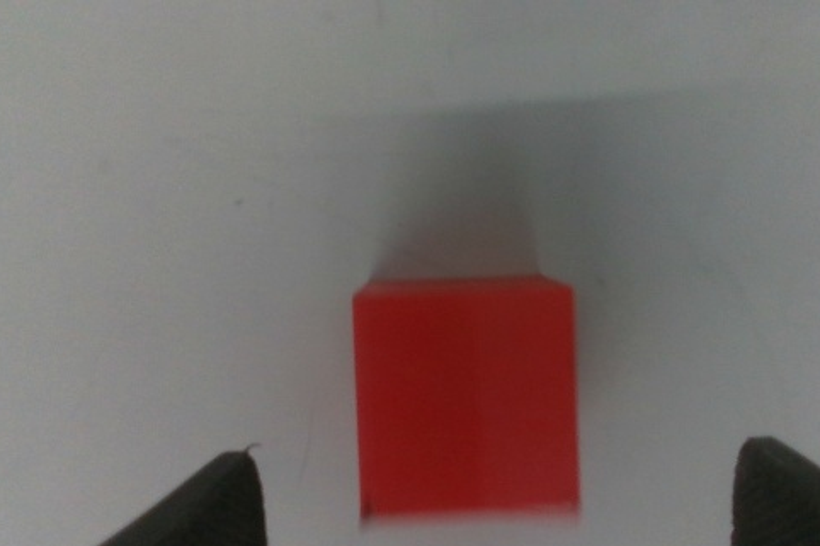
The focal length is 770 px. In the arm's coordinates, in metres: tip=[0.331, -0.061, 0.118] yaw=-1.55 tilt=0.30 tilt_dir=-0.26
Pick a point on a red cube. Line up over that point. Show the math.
Red cube: pixel (465, 364)
Going straight down, the gripper lands at: (479, 423)
Offset right in the image ≈ -0.002 m
Offset up in the image ≈ 0.013 m
Image right, in the arm's axes = (cos(yaw), sin(yaw)) = (cos(-1.55), sin(-1.55)) = (0.021, -1.000)
Image up, in the arm's axes = (-sin(yaw), cos(yaw)) = (1.000, 0.021)
Move = offset right × image right + offset up × image up = -0.002 × (0.021, -1.000) + 0.013 × (1.000, 0.021) = (0.013, 0.002) m
Goal = tip + move = (0.331, -0.061) + (0.013, 0.002) = (0.344, -0.059) m
Length of the move = √(0.013² + 0.002²) = 0.013 m
Lined up before the move (within 0.02 m)? 0.013 < 0.02, so yes
